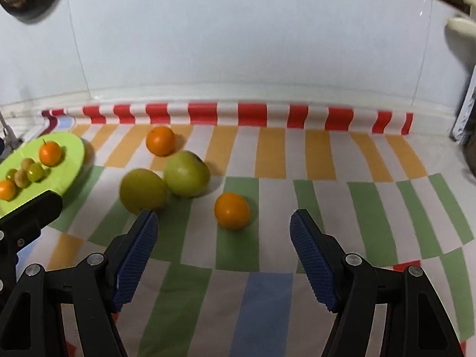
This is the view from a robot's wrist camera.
**Question:** Grasp planning: width of the small orange seen at (232, 212)? Use a full sentence.
**Answer:** To fit around the small orange seen at (232, 212), the fingers should spread 1.3 inches.

**Question:** Is the striped cloth seen at (223, 305) farther from the camera than the green plate seen at (61, 176), or is it the other way around? Use a full sentence.
**Answer:** As for the striped cloth seen at (223, 305) and the green plate seen at (61, 176), the farther away is the green plate.

**Question:** Range to the small orange seen at (232, 212)? Use a full sentence.
**Answer:** The small orange seen at (232, 212) sits 8.1 inches from the camera.

**Question:** distance between the striped cloth seen at (223, 305) and the small orange seen at (232, 212)? Use a full sentence.
**Answer:** The distance from the striped cloth seen at (223, 305) to the small orange seen at (232, 212) is 3.3 inches.

